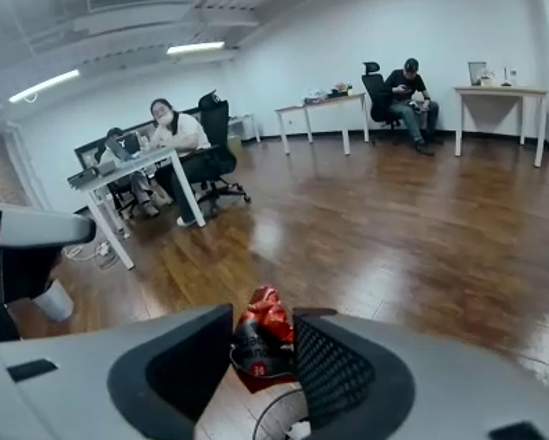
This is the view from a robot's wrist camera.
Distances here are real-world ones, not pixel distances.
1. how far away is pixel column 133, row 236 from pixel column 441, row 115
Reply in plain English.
Somewhere around 410 cm.
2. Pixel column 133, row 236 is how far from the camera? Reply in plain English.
It's 190 cm away.
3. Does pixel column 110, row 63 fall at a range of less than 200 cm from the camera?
no
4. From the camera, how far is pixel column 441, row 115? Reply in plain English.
Roughly 228 cm.
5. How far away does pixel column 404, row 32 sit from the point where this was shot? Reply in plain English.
That's 196 cm.
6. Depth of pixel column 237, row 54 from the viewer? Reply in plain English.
It's roughly 410 cm from the lens.
